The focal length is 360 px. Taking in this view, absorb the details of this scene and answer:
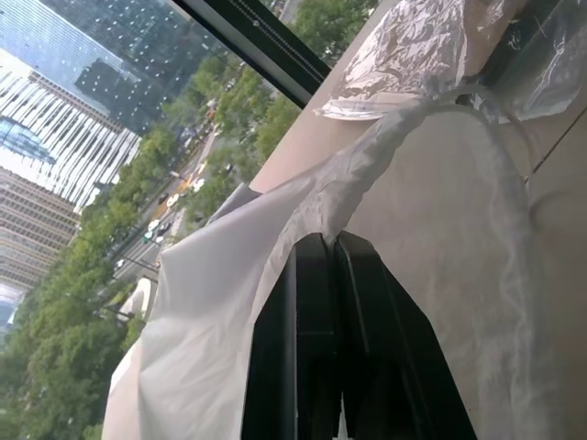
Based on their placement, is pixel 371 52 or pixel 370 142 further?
pixel 371 52

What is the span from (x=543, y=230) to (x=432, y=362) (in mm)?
149

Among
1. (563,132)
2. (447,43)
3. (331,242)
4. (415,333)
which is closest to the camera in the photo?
(415,333)

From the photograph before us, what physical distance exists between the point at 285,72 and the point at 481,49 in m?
0.683

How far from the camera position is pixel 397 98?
31.2 centimetres

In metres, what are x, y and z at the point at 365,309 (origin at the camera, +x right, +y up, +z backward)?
(0.013, -0.016, -0.065)

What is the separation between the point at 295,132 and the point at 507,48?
1.089 ft

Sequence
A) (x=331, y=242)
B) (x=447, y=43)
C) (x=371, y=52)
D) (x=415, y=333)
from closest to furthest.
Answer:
(x=415, y=333) < (x=331, y=242) < (x=447, y=43) < (x=371, y=52)

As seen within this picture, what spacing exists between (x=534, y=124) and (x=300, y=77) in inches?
27.05

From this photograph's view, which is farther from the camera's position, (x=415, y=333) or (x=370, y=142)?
(x=370, y=142)

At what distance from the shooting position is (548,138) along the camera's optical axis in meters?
0.197

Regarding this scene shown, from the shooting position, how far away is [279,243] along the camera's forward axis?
0.116 metres

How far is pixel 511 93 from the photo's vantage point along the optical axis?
0.724ft

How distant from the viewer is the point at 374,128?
10.3 centimetres

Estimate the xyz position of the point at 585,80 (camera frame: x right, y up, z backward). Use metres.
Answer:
(0.158, 0.077, -0.193)

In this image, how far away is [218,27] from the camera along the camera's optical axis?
784mm

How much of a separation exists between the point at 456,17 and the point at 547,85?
0.100 m

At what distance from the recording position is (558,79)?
20.3 cm

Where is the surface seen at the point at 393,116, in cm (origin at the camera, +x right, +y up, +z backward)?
(2.8, 3.0, -10.2)

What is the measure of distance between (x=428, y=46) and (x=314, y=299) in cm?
29.0

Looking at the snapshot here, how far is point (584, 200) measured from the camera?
0.168 metres

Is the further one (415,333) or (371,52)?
(371,52)

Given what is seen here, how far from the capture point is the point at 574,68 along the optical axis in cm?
19.9
